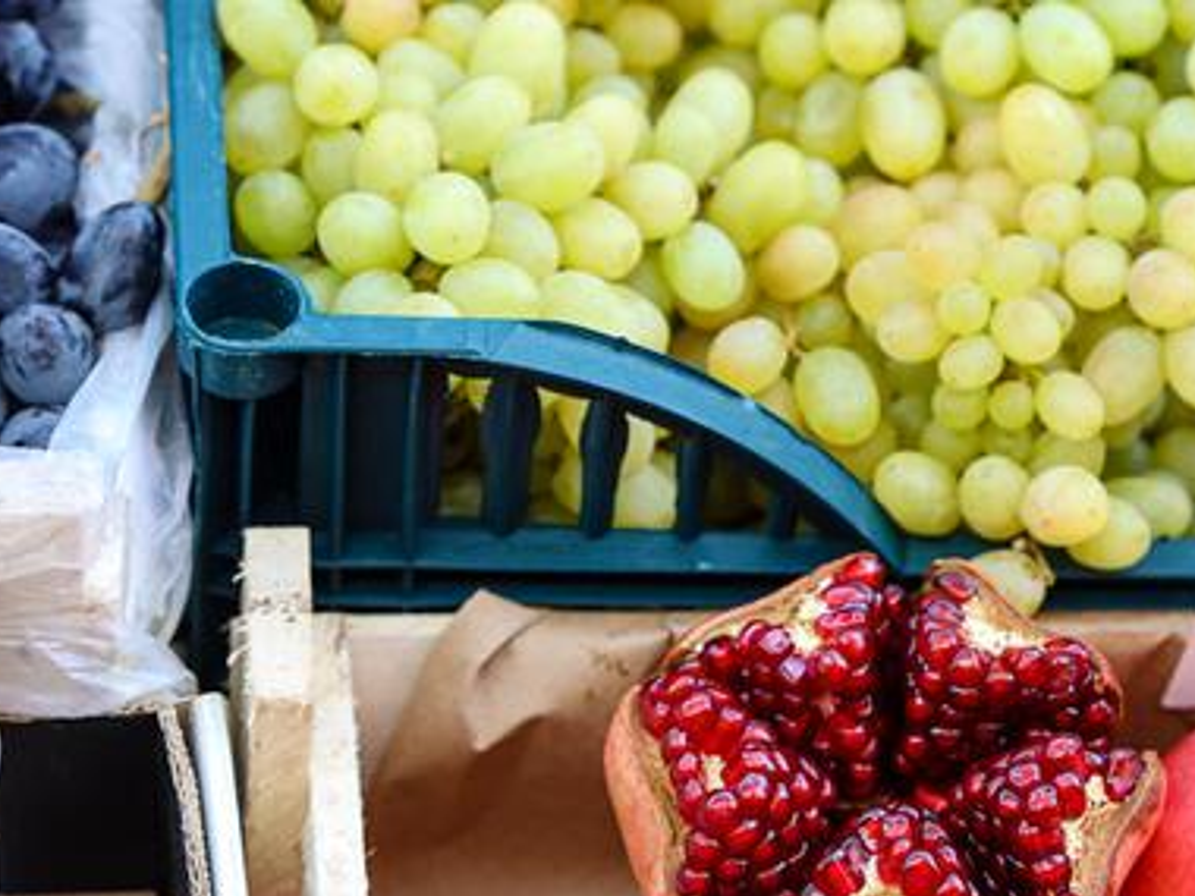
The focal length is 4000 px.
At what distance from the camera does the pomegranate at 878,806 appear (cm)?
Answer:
Depth: 71.5 centimeters.
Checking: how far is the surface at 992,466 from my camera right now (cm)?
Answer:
Looks like 78.0 centimeters.
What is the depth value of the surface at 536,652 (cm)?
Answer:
Looks like 77.8 centimeters.
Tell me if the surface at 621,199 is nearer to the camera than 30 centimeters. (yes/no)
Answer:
No.
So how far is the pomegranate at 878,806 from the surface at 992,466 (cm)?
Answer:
It comes to 9.4 centimeters.
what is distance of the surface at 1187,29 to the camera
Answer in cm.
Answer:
It's roughly 81.6 centimeters from the lens.
